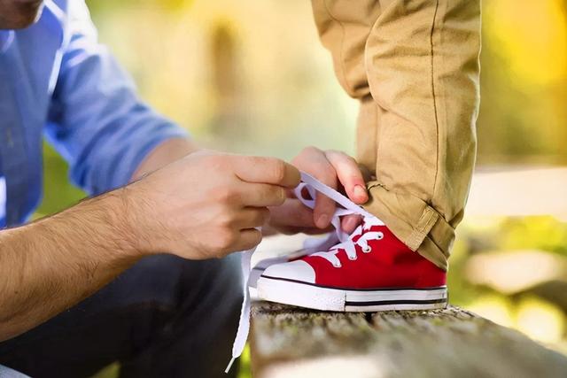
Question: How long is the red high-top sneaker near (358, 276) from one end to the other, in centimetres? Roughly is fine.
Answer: 17

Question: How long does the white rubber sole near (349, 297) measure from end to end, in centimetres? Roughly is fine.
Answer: 17

